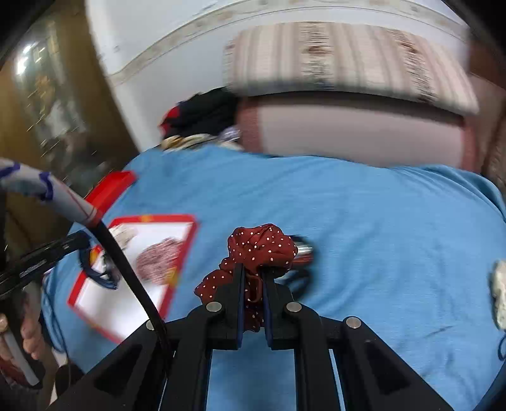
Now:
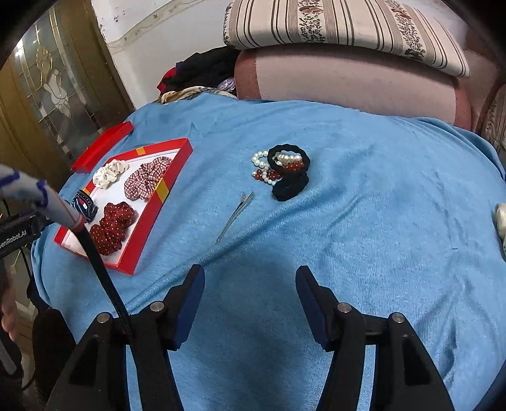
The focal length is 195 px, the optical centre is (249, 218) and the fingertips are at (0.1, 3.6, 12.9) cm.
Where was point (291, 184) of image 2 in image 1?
[298, 281]
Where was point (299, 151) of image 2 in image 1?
[305, 242]
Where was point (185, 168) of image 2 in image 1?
[193, 248]
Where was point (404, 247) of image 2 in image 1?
[395, 336]
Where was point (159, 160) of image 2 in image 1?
[168, 243]
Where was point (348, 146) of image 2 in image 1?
[353, 226]
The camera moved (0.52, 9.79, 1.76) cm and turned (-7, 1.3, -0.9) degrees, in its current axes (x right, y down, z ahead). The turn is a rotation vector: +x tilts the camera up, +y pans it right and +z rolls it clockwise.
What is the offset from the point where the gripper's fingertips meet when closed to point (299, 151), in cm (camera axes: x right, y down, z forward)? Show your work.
Same point in image 1: (305, 242)
Lens distortion: too large to triangulate
Depth by eye: about 26.1 cm
Right of the camera: about 7.1 cm
Down from the camera: about -9.6 cm
Offset = (right, down, depth) - fingertips = (7.1, -9.6, 26.1) - (0.1, 3.6, 12.9) = (7.0, -13.2, 13.2) cm
Would the fingertips close on that exact spot? no
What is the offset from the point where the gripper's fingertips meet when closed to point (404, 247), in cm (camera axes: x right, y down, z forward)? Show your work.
Same point in image 1: (395, 336)
Lens distortion: too large to triangulate
Depth by eye: about 16.3 cm
Right of the camera: about 17.1 cm
Down from the camera: about 3.2 cm
Offset = (right, down, depth) - fingertips = (17.1, 3.2, 16.3) - (0.1, 3.6, 12.9) = (17.0, -0.4, 3.4) cm
Would the fingertips close on that exact spot? no
